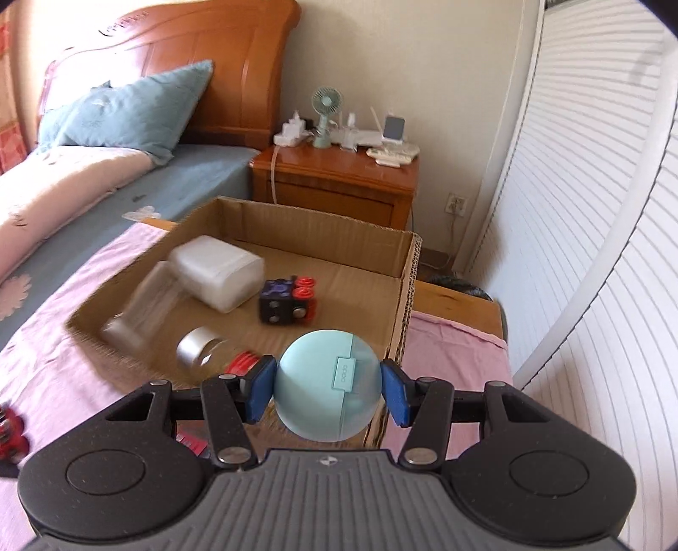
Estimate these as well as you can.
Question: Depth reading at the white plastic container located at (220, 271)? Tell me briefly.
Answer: About 27.5 cm from the camera.

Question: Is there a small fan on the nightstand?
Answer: Yes, there is

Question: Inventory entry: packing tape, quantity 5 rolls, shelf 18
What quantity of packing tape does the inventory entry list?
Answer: 5 rolls

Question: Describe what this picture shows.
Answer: A gripper with blue pads holds a round pale blue case over a cardboard box of small items, in a bedroom with a wooden bed and nightstand.

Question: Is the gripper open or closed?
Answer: Closed around an object

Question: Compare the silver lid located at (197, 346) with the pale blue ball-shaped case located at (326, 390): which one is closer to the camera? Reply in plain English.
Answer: The pale blue ball-shaped case, by the look of it.

